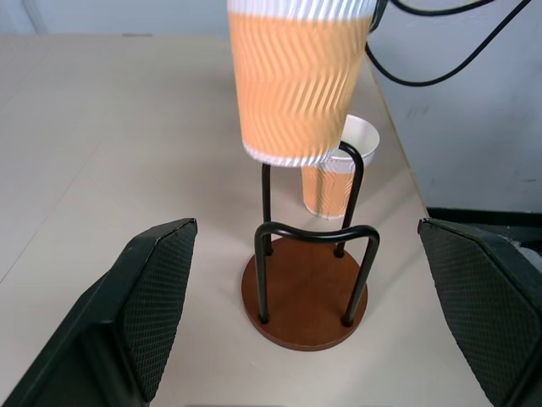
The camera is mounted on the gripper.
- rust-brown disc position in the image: (306, 289)
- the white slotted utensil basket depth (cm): Not in view
